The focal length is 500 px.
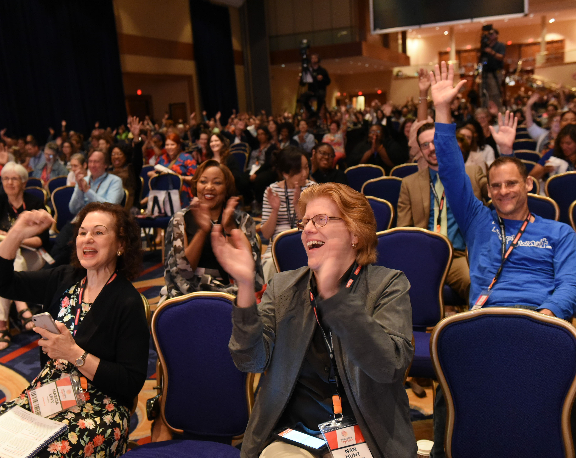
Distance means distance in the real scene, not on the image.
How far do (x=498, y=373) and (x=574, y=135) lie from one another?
342cm

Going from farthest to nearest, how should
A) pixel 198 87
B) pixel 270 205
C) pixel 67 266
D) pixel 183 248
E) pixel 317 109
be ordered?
1. pixel 198 87
2. pixel 317 109
3. pixel 270 205
4. pixel 183 248
5. pixel 67 266

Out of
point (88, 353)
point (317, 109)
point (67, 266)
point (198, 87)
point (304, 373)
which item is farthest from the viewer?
point (198, 87)

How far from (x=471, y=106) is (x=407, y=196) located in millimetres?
8160

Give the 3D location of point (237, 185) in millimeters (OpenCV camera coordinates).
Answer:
(-672, -579, 6672)

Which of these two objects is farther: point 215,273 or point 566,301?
point 215,273

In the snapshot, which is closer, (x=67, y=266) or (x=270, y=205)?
(x=67, y=266)

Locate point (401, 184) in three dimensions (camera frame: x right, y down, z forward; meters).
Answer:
(0.85, -0.34, 3.77)

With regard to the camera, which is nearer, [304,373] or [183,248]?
[304,373]

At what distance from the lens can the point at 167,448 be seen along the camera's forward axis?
173 cm

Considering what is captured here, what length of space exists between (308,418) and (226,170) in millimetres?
1732

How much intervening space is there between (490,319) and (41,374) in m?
1.61

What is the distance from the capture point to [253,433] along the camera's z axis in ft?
4.87

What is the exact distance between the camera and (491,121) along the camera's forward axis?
325 inches

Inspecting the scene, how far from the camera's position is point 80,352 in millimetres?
1761

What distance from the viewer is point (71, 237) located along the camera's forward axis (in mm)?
4254

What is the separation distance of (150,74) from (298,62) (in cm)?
611

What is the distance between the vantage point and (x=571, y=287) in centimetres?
210

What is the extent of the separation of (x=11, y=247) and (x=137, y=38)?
14254mm

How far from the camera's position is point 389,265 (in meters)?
2.63

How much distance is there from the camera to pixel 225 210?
6.57 feet

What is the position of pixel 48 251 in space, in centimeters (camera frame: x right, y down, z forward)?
(-214, 20, 446)

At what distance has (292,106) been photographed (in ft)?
72.9
